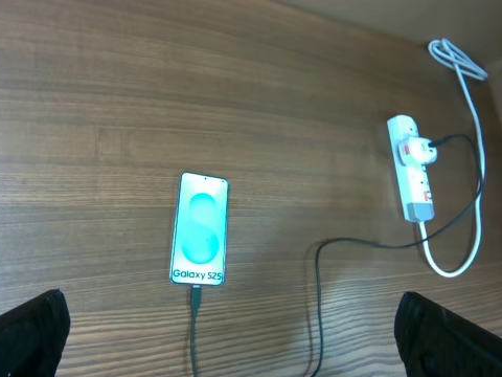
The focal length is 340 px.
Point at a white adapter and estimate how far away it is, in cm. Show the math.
Location: (414, 153)
Opposite edges: (408, 117), (425, 220)
Apparent span = √((425 - 408)² + (220 - 117)²) = 104 px
Real span ≈ 20.1 cm
Distance from the camera = focal length × real span / apparent span = 340 × 20.1 / 104 = 65.7 cm
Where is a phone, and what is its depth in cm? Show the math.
Location: (200, 228)
Opposite edges: (197, 284), (202, 175)
Apparent span = √((202 - 197)² + (284 - 175)²) = 109 px
Real span ≈ 14.2 cm
Distance from the camera = focal length × real span / apparent span = 340 × 14.2 / 109 = 44.3 cm
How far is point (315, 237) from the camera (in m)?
0.527
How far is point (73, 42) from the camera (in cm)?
44.3
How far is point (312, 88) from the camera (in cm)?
60.5
